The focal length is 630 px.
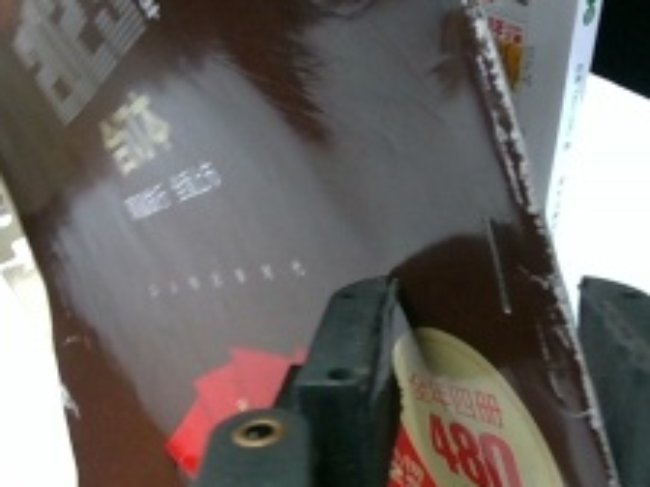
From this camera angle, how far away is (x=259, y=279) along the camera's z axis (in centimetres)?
15.9

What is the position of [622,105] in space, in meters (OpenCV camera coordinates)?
(0.229, -0.108, 0.462)

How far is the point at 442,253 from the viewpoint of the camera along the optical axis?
93 millimetres

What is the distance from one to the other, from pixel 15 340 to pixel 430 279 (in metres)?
0.298

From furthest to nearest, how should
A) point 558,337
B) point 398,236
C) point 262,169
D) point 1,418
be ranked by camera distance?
point 1,418
point 262,169
point 398,236
point 558,337

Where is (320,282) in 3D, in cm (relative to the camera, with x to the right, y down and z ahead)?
(0.0, 0.8, 13.7)

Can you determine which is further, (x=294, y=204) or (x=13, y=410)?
(x=13, y=410)

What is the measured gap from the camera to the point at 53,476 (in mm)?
275

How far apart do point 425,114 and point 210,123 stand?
3.24 inches

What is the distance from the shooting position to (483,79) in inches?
3.59

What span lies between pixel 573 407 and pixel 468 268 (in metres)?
0.023

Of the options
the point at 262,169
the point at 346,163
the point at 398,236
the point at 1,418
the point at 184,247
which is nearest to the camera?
the point at 398,236

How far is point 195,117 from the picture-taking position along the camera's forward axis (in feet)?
0.528

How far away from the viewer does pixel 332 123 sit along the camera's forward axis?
0.122 m

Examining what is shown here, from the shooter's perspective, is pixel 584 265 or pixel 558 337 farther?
pixel 584 265

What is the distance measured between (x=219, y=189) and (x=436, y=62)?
0.088 meters

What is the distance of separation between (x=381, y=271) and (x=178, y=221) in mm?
94

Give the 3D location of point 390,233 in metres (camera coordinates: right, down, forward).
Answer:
(0.011, -0.002, 0.100)

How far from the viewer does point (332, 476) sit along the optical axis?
0.075 meters

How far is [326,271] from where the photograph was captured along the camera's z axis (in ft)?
0.444

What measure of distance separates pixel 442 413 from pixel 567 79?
18.7 centimetres

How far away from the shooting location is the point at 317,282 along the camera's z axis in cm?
13.7

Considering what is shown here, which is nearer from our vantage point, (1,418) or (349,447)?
(349,447)
